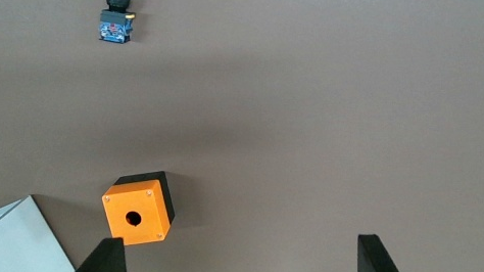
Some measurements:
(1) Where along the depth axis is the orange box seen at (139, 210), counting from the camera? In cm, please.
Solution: Maybe 53.4 cm.
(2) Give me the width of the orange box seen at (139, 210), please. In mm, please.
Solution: Probably around 91 mm.
